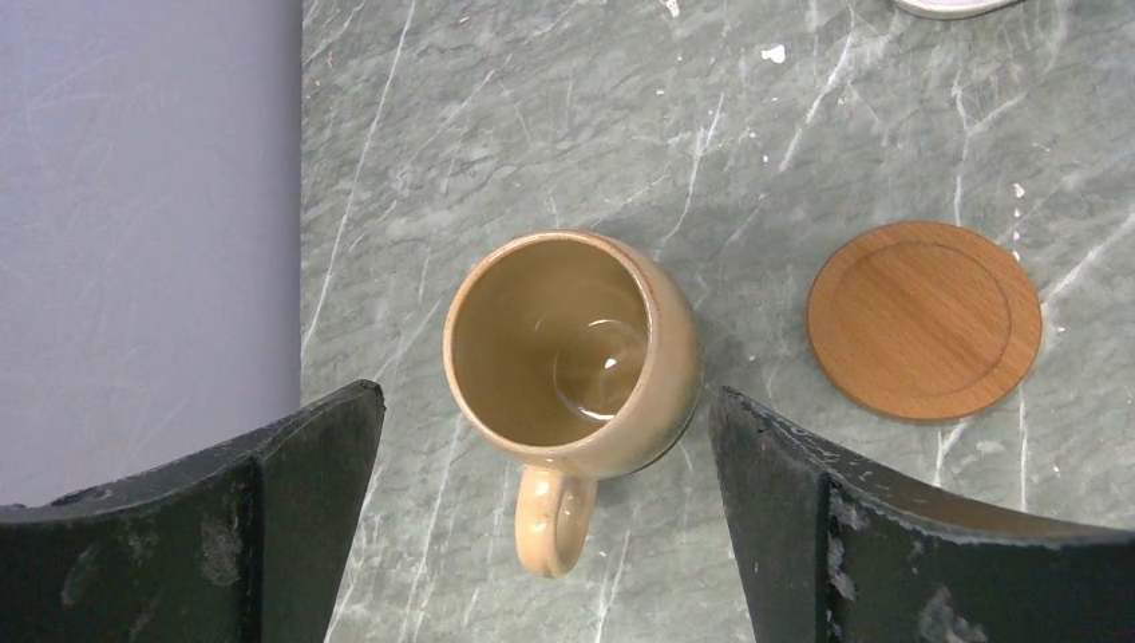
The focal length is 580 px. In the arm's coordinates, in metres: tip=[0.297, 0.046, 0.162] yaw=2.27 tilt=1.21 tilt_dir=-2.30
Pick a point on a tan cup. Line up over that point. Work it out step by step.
Tan cup: at (573, 361)
Going straight down, the gripper lands at: (604, 420)
Offset right in the picture ≈ -0.041 m
Offset up in the picture ≈ 0.043 m
Picture right, in the arm's axes = (cos(yaw), sin(yaw)) = (cos(2.27), sin(2.27)) = (-0.644, 0.765)
Picture up, in the arm's axes = (-sin(yaw), cos(yaw)) = (-0.765, -0.644)
Move = offset right × picture right + offset up × picture up = -0.041 × (-0.644, 0.765) + 0.043 × (-0.765, -0.644) = (-0.006, -0.059) m
Goal = tip + move = (0.297, 0.046) + (-0.006, -0.059) = (0.291, -0.013) m
Length of the move = √((-0.006)² + (-0.059)²) = 0.059 m
Lined up already (within 0.02 m)? 0.059 ≥ 0.02, so no
